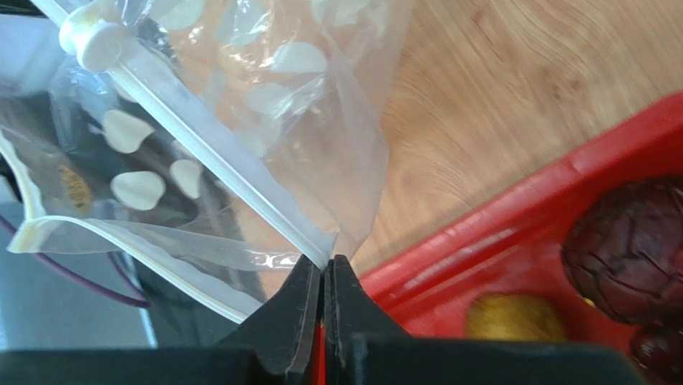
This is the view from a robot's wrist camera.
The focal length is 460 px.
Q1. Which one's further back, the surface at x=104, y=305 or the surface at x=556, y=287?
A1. surface at x=104, y=305

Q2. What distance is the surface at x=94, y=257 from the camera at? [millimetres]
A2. 540

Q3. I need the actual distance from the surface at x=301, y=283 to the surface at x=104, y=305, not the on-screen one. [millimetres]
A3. 505

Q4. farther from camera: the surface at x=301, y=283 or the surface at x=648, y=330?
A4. surface at x=648, y=330

